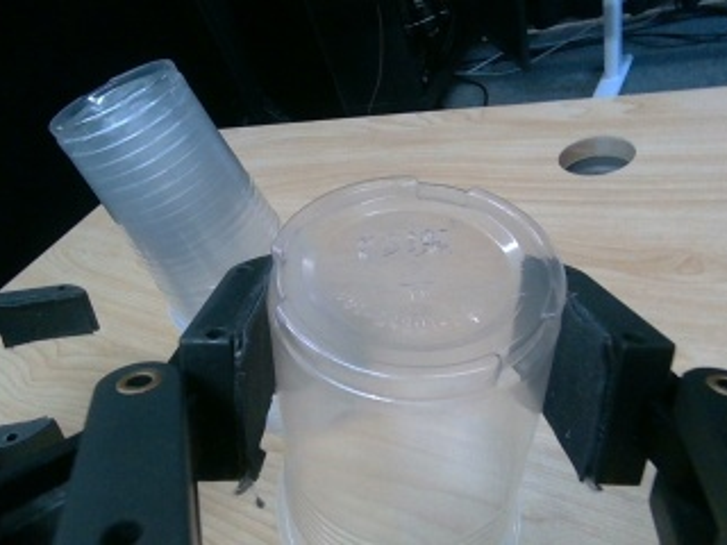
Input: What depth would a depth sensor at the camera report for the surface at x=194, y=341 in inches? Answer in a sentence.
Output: The camera is 2.8 inches from the surface at x=194, y=341.
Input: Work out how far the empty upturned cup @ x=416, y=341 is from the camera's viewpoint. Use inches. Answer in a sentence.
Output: I'd estimate 3.0 inches.
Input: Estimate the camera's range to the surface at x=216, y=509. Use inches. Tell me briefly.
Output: About 9.8 inches from the camera.
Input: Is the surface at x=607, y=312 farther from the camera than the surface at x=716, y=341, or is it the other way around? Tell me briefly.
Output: The surface at x=716, y=341.
